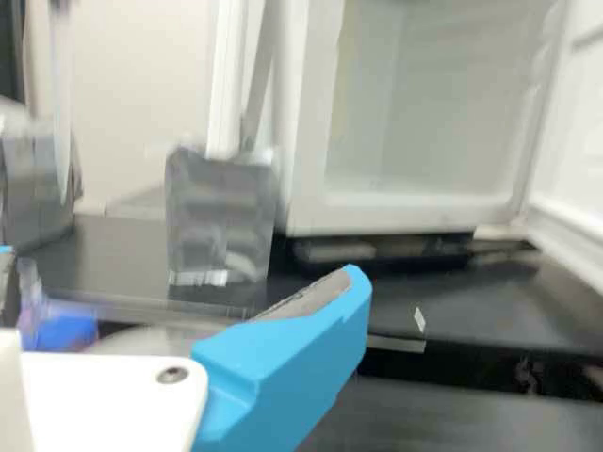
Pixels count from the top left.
depth of pixel 541,274
A: 45.9 centimeters
B: 95.1 centimeters
C: 31.9 centimeters
D: 66.1 centimeters
-> A
Can you see whether pixel 487,36 or pixel 111,107 is farther from the camera?
A: pixel 487,36
B: pixel 111,107
-> B
Pixel 475,81 from pixel 487,36, distance?
A: 2.8 centimeters
B: 0.7 centimeters
C: 1.4 centimeters
D: 5.6 centimeters
-> D
Say which is more distant from the camera: pixel 154,284 or pixel 37,42.
A: pixel 37,42
B: pixel 154,284
-> A
